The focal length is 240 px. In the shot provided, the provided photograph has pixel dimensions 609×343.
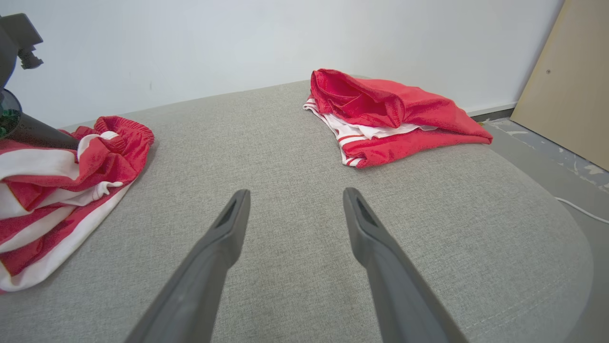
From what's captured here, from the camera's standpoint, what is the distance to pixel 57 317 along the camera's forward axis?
157mm

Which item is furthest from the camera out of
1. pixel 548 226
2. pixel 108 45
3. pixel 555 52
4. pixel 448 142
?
pixel 555 52

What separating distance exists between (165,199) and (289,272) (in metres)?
0.142

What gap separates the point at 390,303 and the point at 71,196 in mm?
277

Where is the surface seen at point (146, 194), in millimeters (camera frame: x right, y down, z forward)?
(-157, 23, 232)

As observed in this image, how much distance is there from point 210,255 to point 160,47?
0.644 m

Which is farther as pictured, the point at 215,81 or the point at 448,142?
the point at 215,81

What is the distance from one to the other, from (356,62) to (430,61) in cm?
27.2

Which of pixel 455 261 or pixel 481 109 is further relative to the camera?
pixel 481 109

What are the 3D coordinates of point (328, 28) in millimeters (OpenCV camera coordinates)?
(68, -379, 617)

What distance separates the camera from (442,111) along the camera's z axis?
0.910 ft

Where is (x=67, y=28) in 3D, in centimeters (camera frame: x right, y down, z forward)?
(-50.6, -30.7, 46.9)

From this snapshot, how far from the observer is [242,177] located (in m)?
0.243

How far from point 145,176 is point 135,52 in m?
0.456

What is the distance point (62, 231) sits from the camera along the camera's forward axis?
0.641 feet

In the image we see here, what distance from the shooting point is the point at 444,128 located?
290mm

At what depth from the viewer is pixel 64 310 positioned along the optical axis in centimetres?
16.1

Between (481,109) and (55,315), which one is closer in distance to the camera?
(55,315)

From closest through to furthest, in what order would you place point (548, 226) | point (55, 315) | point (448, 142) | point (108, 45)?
1. point (55, 315)
2. point (548, 226)
3. point (448, 142)
4. point (108, 45)

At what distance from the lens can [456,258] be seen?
180mm

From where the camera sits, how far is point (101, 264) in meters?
0.183

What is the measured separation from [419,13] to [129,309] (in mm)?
871

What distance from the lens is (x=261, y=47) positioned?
60.1 cm
